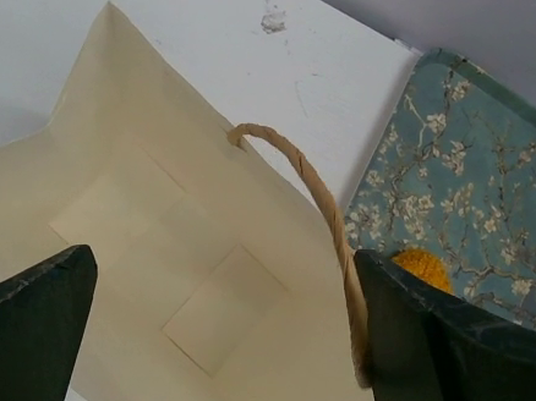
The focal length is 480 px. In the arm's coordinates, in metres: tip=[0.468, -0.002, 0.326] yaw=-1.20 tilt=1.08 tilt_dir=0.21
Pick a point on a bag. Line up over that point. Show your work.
Bag: at (213, 360)
Going straight down, the gripper lands at: (141, 277)
Gap right in the picture ≈ 0.069 m
Gap up in the picture ≈ -0.075 m
Picture right, in the arm's axes = (cos(yaw), sin(yaw)) = (cos(-1.20), sin(-1.20)) = (0.362, -0.932)
Picture up, in the arm's axes = (-sin(yaw), cos(yaw)) = (0.932, 0.362)
Move = gap right · picture right + gap up · picture up = 0.069 · (0.362, -0.932) + (-0.075) · (0.932, 0.362) = (-0.045, -0.091) m
Goal = tip + move = (0.468, -0.002) + (-0.045, -0.091) = (0.423, -0.093) m
Distance to move = √((-0.045)² + (-0.091)²) = 0.102 m
Lined up before moving (within 0.02 m)? 0.102 ≥ 0.02, so no
